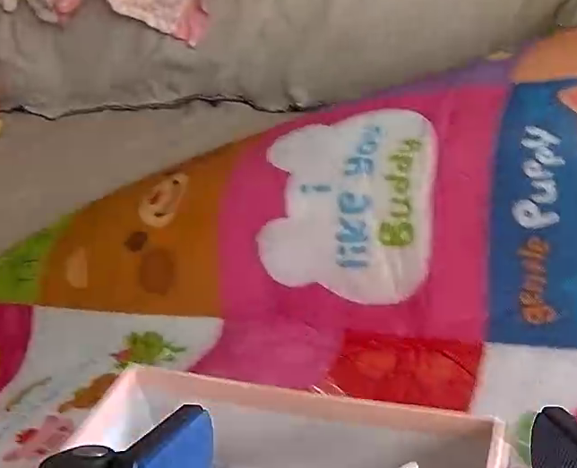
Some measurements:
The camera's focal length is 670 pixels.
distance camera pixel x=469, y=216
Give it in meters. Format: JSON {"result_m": 0.407}
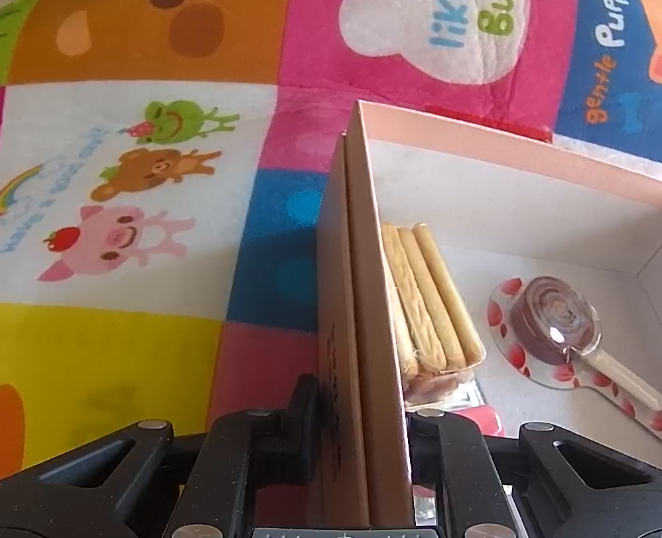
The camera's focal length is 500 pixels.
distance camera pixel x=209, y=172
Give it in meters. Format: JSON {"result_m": 0.242}
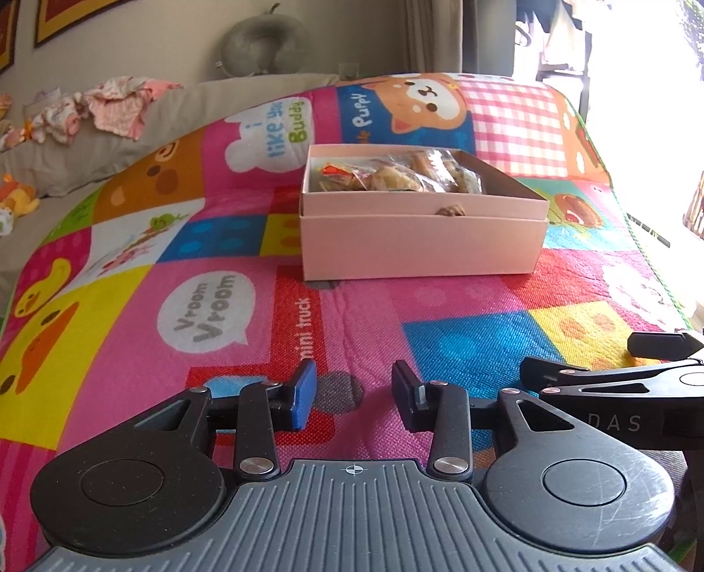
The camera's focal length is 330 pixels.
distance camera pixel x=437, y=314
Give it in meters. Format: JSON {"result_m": 0.216}
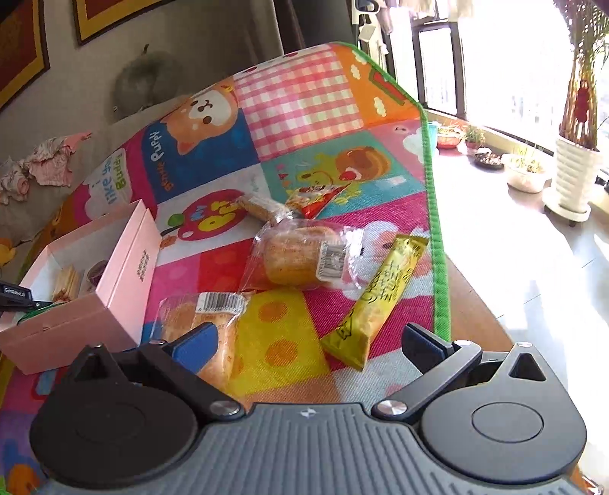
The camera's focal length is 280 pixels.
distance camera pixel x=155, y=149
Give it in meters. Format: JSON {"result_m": 0.428}
